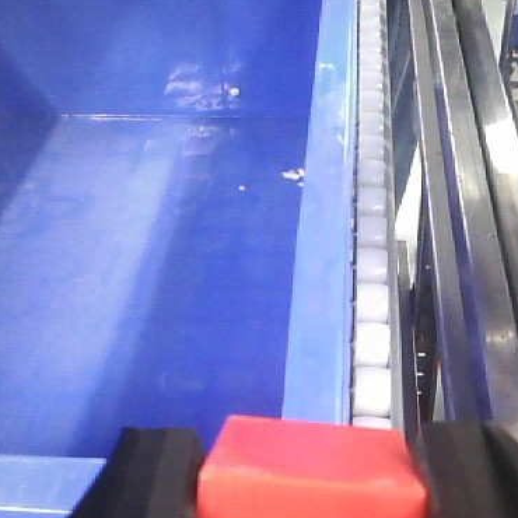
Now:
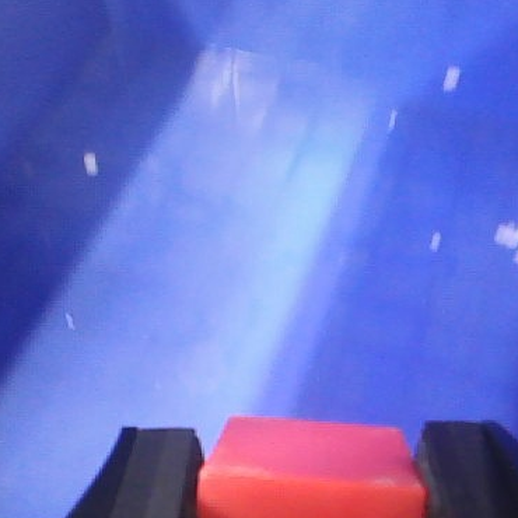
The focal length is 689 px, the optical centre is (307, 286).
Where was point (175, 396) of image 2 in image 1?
[67, 309]
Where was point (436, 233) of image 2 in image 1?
[240, 185]
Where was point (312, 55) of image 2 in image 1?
[135, 99]
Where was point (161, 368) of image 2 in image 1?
[54, 296]
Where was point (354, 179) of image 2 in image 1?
[179, 167]
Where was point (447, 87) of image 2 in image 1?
[231, 98]
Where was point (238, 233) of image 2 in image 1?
[99, 212]
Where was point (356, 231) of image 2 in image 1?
[184, 195]
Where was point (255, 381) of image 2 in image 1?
[124, 289]
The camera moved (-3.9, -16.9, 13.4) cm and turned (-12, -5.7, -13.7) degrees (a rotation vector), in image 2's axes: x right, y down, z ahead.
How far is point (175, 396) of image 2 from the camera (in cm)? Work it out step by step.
Same point in image 1: (67, 309)
Lens distortion: small
Without the rotation = (67, 309) rotated by (12, 5.7, 13.7) degrees = (155, 117)
Shift in y = 117 − 396 = -279 px
Pixels from centre = 117 − 286 = -169 px
Depth = (focal length × move down − pixels from centre × move ahead) / shift = (689 × (-16.9) − (-169) × 13.4) / (-279) = (-11644.1 − (-2264.6)) / (-279) = -9379.5 / (-279) = 33.6 cm
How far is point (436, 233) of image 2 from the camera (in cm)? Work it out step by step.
Same point in image 1: (240, 185)
Lens distortion: small
Without the rotation = (240, 185) rotated by (12, 5.7, 13.7) degrees = (352, 27)
Shift in y = 27 − 233 = -206 px
Pixels from centre = 27 − 286 = -259 px
Depth = (focal length × move down − pixels from centre × move ahead) / shift = (689 × (-16.9) − (-259) × 13.4) / (-206) = (-11644.1 − (-3470.6)) / (-206) = -8173.5 / (-206) = 39.7 cm
